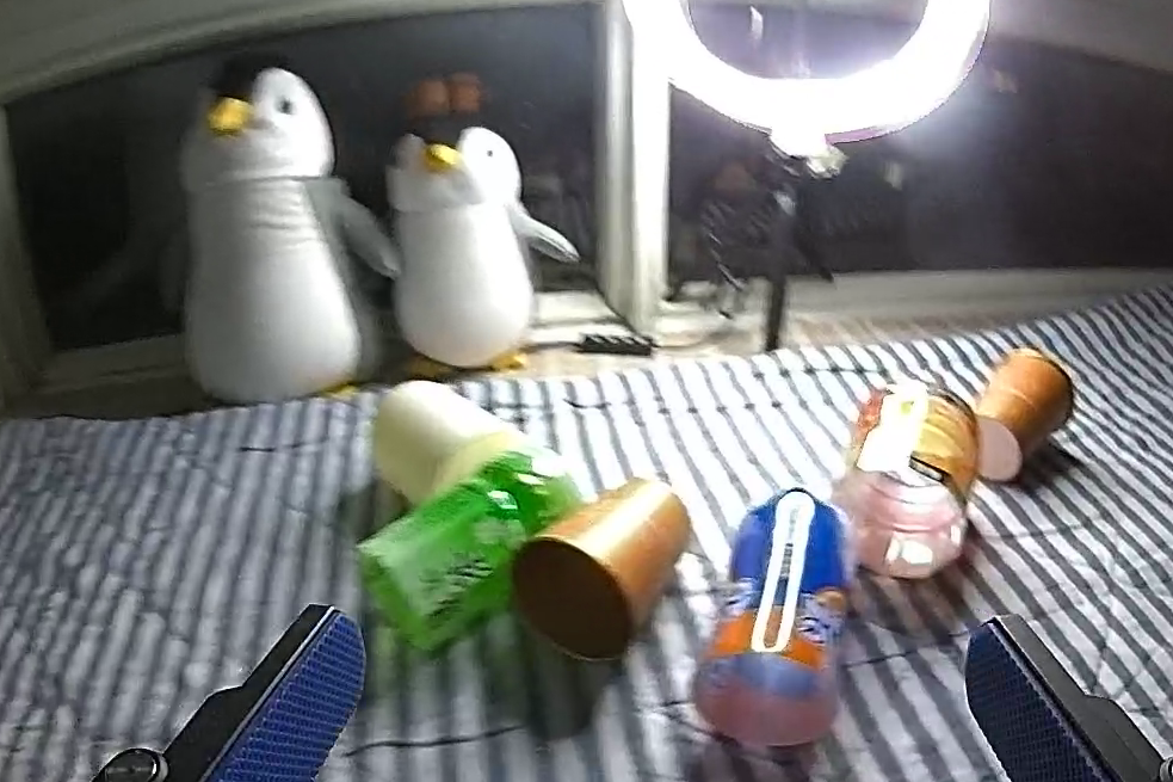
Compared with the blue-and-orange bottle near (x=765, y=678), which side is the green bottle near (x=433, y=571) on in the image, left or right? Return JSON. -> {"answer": "left"}
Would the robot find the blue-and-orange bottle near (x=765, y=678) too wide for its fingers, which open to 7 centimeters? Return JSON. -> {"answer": false}
